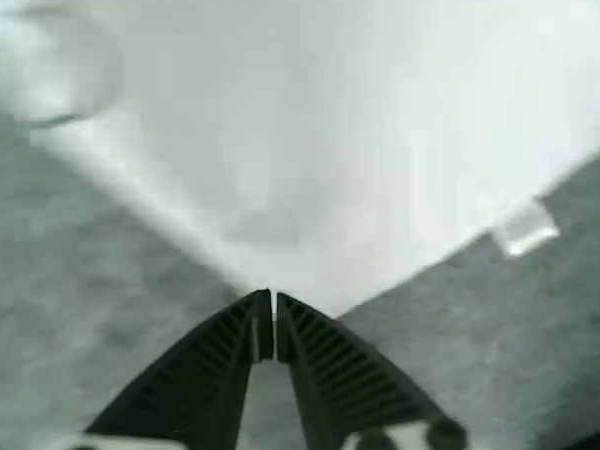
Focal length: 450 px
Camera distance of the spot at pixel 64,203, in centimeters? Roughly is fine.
16

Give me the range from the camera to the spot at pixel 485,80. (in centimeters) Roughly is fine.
14

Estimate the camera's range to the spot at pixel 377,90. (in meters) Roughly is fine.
0.14

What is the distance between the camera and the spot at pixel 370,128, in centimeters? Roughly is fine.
15

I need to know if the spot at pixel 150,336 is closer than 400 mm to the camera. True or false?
True.

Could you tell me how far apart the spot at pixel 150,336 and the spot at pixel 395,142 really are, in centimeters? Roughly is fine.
13

